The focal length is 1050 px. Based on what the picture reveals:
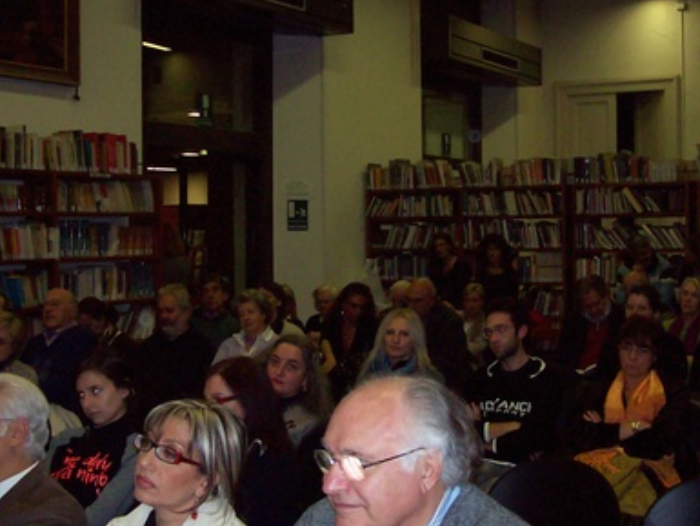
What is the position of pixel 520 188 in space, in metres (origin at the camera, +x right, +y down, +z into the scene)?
(1.86, -0.81, 11.40)

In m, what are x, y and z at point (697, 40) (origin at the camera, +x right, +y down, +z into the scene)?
(4.54, -2.90, 13.61)

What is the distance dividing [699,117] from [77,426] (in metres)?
10.7

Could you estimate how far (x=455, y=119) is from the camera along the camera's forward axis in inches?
535

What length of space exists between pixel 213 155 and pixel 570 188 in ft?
12.6

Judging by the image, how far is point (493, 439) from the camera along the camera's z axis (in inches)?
188

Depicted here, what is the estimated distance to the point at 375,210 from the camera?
11.4 metres

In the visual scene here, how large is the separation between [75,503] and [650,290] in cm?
466

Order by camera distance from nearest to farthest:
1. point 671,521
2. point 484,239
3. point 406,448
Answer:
point 406,448 → point 671,521 → point 484,239

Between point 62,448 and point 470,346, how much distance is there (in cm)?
409

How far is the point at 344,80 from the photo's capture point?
1090 centimetres

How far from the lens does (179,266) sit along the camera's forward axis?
869 cm

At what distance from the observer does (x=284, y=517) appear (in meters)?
3.32

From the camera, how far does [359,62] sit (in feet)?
36.6

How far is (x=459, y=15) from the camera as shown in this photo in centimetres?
1354

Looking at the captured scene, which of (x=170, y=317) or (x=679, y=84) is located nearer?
(x=170, y=317)

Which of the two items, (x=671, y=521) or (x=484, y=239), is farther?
(x=484, y=239)

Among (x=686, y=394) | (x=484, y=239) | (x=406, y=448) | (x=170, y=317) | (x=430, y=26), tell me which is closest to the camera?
(x=406, y=448)

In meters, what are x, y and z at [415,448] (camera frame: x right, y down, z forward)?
(0.13, 0.36, 2.08)

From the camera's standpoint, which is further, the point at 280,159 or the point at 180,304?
the point at 280,159

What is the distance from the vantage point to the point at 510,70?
13002 mm

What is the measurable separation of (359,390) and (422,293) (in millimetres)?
5463

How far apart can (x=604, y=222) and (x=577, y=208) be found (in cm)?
34
